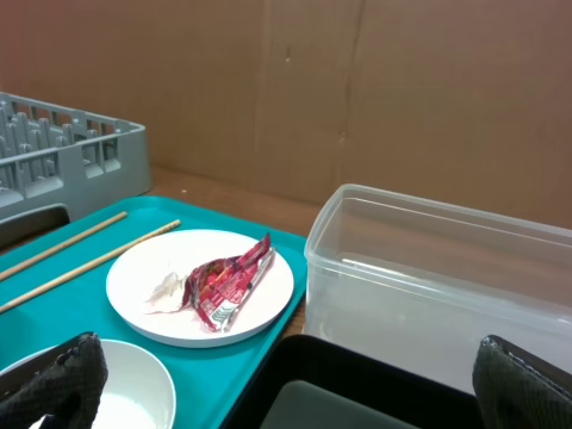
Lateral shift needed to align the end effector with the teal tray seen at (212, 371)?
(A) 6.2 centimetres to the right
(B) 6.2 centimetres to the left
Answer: (B) 6.2 centimetres to the left
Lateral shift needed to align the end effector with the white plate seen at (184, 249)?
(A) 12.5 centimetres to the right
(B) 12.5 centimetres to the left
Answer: (B) 12.5 centimetres to the left
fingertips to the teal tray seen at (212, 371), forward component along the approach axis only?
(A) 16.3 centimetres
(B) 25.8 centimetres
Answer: (A) 16.3 centimetres
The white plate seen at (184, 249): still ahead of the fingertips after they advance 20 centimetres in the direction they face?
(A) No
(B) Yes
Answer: (B) Yes
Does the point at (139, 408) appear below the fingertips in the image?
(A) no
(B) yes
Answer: (B) yes
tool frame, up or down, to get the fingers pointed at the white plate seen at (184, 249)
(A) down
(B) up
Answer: (A) down
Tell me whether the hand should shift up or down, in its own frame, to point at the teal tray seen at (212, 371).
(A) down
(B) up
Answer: (A) down
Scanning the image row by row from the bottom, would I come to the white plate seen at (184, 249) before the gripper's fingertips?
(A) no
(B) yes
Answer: (A) no
